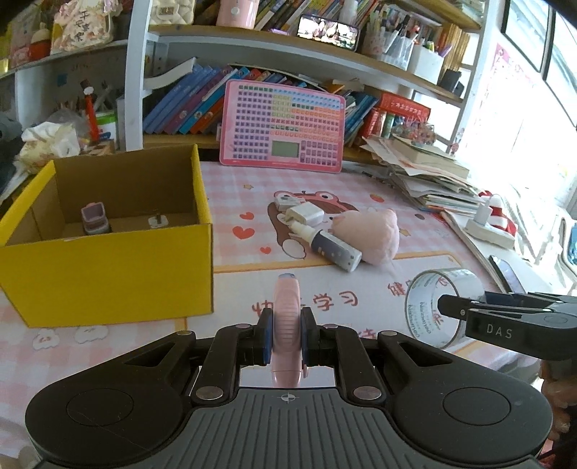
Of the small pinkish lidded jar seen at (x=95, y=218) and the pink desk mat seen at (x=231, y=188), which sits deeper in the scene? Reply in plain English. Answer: That would be the pink desk mat.
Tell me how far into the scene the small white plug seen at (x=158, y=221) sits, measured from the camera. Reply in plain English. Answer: The small white plug seen at (x=158, y=221) sits about 13.2 inches away.
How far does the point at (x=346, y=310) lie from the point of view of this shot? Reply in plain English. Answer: About 12.8 inches.
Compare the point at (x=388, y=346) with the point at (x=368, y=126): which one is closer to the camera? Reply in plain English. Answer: It looks like the point at (x=388, y=346) is nearer.
